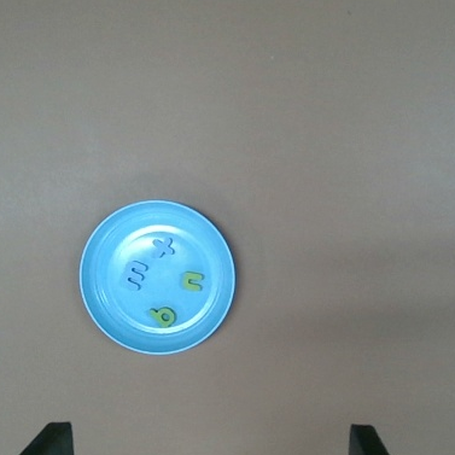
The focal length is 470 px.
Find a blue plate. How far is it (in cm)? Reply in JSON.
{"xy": [157, 263], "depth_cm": 61.5}
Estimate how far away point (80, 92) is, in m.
0.59
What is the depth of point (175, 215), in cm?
60.0
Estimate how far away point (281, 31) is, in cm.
58.9
